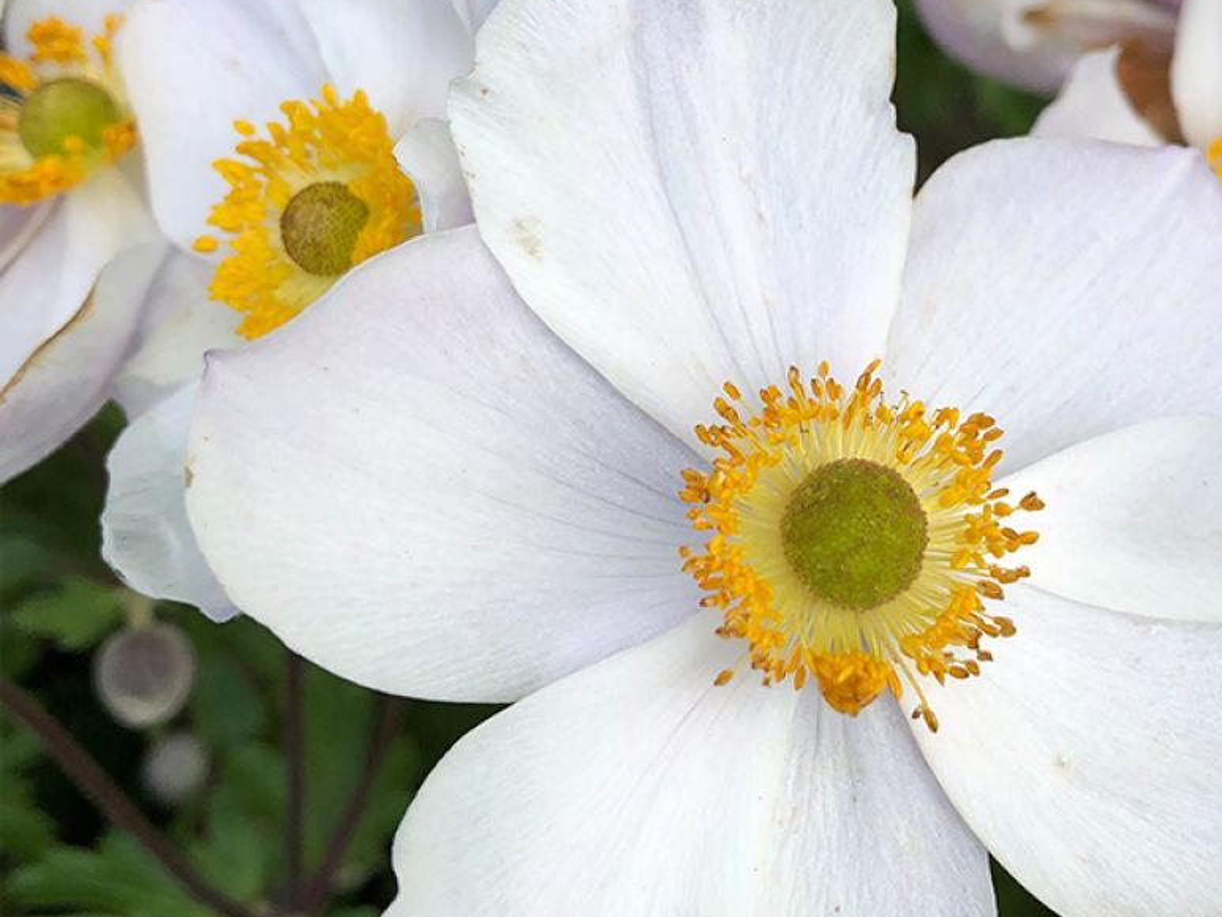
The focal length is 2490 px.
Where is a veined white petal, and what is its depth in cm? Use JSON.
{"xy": [1199, 784], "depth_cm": 14.9}
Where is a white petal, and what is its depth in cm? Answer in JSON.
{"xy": [683, 913], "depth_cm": 14.7}
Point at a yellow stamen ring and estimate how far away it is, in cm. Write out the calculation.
Pixel: (854, 538)
Edges: (715, 411), (990, 655)
Size in the image = √((990 − 715)² + (655 − 411)²) = 368 px
Real size ≈ 2.2 cm
Distance = focal length × real size ÷ size in the image = 2490 × 2.2 ÷ 368 = 14.9 cm
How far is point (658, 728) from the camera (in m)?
0.151
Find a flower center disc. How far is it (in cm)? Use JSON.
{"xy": [856, 535], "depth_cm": 15.0}
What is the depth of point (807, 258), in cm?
15.0
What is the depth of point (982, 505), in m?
0.152
